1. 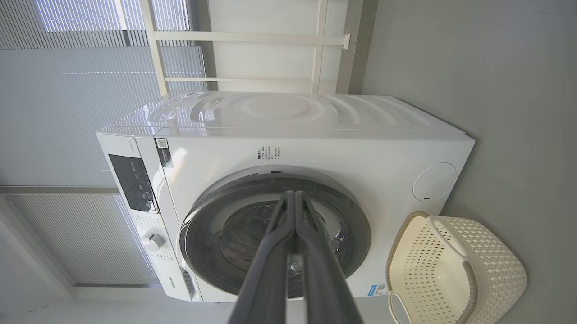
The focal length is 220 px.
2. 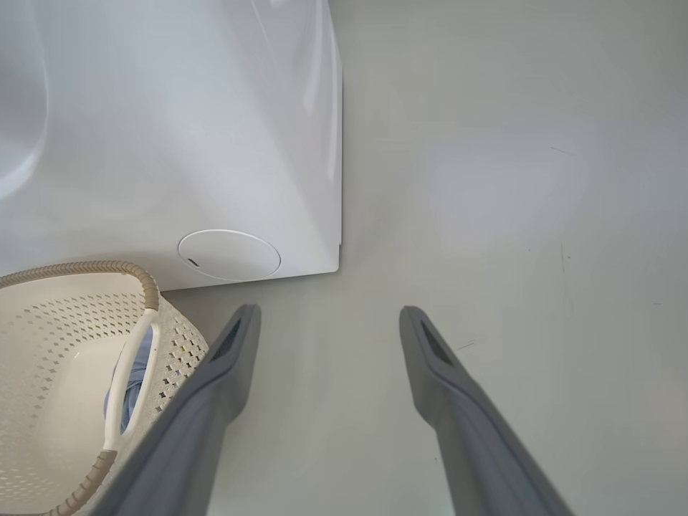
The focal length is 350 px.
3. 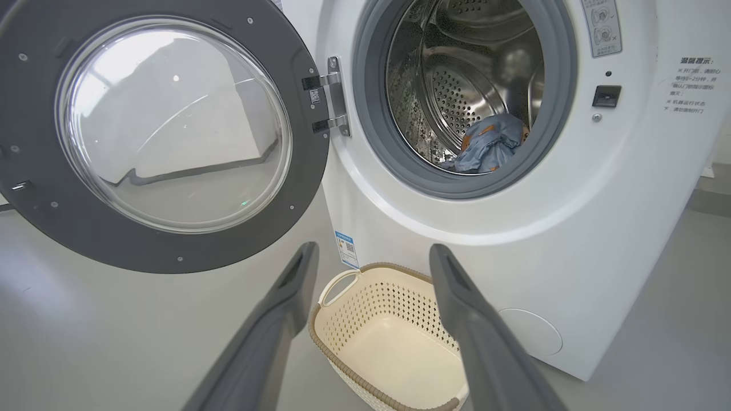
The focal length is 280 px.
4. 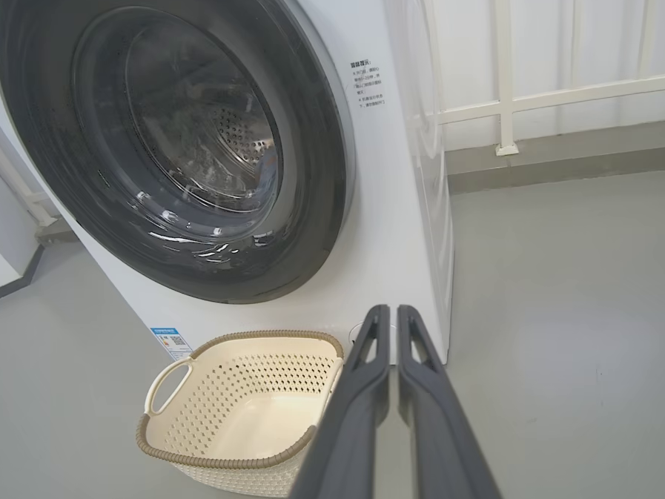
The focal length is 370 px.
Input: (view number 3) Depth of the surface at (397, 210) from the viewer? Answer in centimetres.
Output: 55.2 centimeters.
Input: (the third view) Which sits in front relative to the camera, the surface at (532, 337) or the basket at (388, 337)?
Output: The surface at (532, 337).
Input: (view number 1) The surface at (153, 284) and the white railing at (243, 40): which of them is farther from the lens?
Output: The surface at (153, 284).
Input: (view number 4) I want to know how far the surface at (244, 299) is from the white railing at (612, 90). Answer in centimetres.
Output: 119.0 centimeters.
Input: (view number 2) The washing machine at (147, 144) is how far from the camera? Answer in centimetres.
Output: 23.3 centimeters.
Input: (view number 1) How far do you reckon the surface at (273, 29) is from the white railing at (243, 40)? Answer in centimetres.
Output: 16.7 centimeters.
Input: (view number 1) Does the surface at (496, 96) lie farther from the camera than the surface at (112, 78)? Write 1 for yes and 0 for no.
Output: 0
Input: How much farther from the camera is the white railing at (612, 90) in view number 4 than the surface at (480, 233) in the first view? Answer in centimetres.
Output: 56.0 centimeters.
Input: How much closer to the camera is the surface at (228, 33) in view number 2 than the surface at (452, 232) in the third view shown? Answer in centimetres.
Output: 30.9 centimeters.
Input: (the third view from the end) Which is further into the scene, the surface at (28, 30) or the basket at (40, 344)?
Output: The basket at (40, 344).
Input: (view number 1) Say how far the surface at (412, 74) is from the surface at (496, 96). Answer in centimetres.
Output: 33.0 centimeters.
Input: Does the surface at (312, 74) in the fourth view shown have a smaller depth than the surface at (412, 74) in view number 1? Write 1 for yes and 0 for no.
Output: 1
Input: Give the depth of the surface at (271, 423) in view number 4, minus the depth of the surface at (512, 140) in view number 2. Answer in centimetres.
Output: 16.2 centimeters.
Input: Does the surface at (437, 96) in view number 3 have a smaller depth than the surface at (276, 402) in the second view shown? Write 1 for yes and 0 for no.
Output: 0
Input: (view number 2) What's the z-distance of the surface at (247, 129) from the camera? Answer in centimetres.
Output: 22.5 centimeters.
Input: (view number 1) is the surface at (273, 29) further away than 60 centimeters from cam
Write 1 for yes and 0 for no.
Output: 1
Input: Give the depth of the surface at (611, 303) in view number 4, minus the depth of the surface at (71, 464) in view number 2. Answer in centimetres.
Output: 24.4 centimeters.
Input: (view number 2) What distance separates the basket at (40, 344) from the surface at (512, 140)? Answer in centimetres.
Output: 65.5 centimeters.
